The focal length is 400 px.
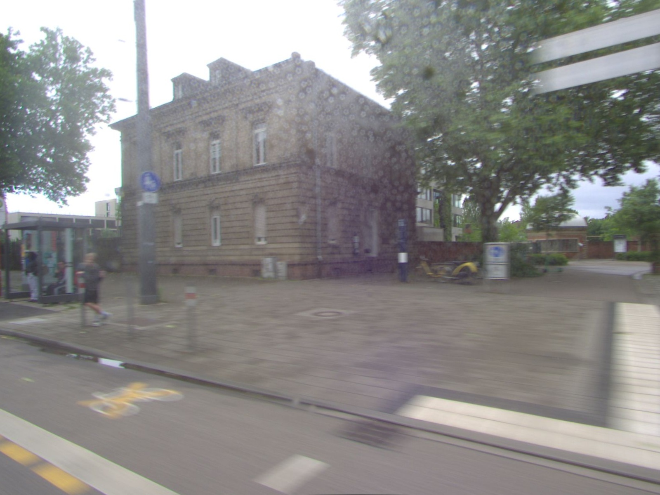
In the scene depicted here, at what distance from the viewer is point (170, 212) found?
25229 millimetres

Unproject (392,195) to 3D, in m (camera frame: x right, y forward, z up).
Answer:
(4.08, 26.34, 3.26)

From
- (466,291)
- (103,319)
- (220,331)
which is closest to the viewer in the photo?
(220,331)

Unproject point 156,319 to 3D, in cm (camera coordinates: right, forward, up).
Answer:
(-406, 976, -162)

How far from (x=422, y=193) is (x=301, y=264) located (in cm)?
1859

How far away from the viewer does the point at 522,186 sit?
80.6ft

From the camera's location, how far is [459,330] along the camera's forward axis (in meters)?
7.82

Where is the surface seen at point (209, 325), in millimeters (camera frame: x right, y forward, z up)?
(-2586, 8868, -1620)

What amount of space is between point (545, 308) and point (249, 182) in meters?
15.3

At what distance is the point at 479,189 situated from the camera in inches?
1074

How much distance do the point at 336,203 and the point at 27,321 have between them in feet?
47.7

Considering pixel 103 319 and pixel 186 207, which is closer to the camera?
pixel 103 319

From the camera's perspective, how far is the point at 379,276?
21.3 m

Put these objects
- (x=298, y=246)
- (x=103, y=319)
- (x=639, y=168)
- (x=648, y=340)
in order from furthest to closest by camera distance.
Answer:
1. (x=639, y=168)
2. (x=298, y=246)
3. (x=103, y=319)
4. (x=648, y=340)

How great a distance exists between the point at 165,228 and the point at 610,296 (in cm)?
2337

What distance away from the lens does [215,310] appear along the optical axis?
35.6ft

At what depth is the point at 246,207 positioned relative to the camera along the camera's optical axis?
69.5 feet

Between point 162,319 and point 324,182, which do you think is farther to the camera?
point 324,182

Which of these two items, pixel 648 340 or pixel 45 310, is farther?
pixel 45 310

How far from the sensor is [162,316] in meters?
10.1

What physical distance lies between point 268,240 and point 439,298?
33.5ft

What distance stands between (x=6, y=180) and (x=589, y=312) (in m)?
36.2

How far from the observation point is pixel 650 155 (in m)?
24.0
